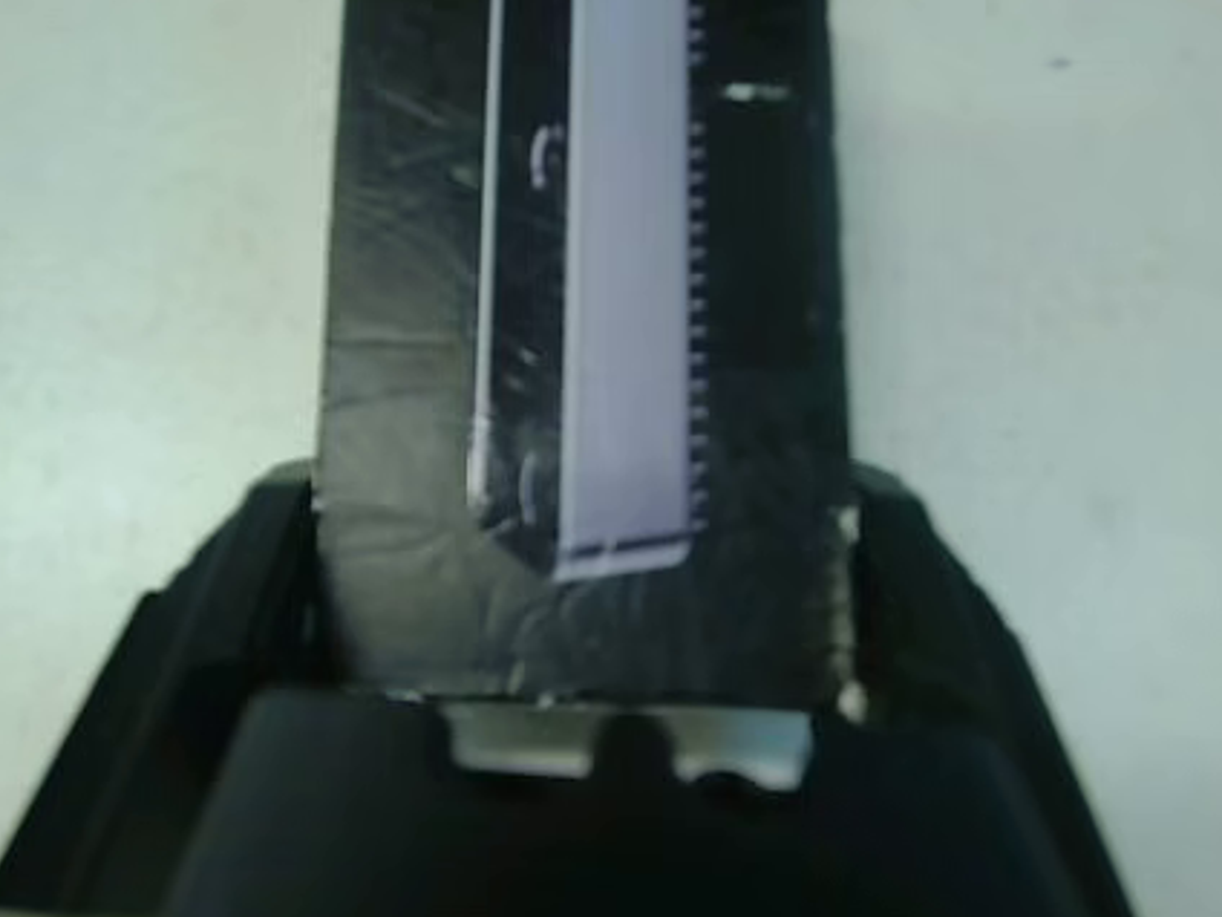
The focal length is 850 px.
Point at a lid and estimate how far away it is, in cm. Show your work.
Location: (618, 209)
Endpoints: (329, 284), (837, 284)
Apparent size = 837 - 329 = 508 px
Physical size ~ 5.6 cm
Depth = focal length * physical size / apparent size = 850 * 5.6 / 508 = 9.4 cm
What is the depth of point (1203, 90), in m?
0.14
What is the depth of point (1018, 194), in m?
0.13
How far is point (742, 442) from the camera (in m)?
0.09
